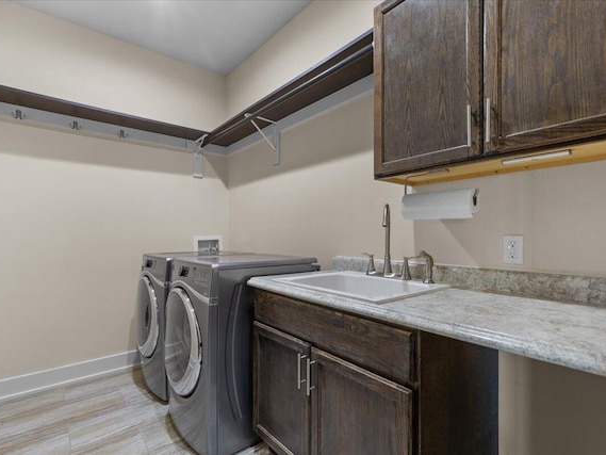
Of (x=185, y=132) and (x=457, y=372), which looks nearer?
(x=457, y=372)

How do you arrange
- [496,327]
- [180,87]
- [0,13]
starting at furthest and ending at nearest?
[180,87], [0,13], [496,327]

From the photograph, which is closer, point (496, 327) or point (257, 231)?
point (496, 327)

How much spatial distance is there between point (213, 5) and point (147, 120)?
96 centimetres

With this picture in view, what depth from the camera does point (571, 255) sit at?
1099mm

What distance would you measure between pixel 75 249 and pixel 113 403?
1149 mm

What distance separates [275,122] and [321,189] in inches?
29.3

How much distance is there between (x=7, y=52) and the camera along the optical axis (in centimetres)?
215

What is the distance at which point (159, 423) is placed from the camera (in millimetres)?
1877

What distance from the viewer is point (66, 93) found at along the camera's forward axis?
2352 millimetres

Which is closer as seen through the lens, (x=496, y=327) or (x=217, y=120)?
(x=496, y=327)

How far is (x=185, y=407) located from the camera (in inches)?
65.8

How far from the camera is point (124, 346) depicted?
8.61 ft

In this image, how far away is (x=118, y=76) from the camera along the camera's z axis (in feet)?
8.46

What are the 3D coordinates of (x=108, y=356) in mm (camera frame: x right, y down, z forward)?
(-1556, 1031, 2543)

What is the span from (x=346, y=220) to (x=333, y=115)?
2.26 ft

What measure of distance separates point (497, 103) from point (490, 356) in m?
0.92

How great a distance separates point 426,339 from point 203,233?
2.52m

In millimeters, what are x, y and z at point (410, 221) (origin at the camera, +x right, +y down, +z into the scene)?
(559, -33, 1608)

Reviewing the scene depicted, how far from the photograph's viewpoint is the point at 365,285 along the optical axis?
165 centimetres

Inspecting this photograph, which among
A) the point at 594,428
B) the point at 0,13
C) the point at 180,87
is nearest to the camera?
the point at 594,428

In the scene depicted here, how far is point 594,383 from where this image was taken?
39.7 inches

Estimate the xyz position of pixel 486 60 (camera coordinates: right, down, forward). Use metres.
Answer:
(0.60, -0.55, 1.01)
